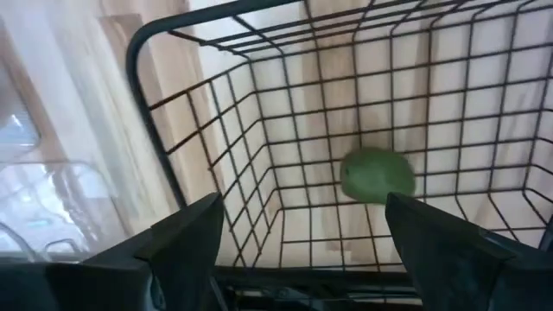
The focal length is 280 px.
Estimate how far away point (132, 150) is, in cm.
29.3
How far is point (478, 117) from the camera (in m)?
0.24
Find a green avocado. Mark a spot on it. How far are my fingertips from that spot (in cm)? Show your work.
Where the fingertips would meet: at (305, 207), depth ≈ 11.0 cm
Green avocado: at (378, 175), depth ≈ 22.7 cm
Ahead = object depth - fingertip depth = 22.7 - 11.0 = 11.7 cm
Right of the fingertips ≈ 7.1 cm
Down from the fingertips ≈ -0.5 cm
Total distance = √(ahead² + right² + down²) = √(11.7² + 7.1² + (-0.5)²) = 13.7 cm
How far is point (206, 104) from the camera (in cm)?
26.2
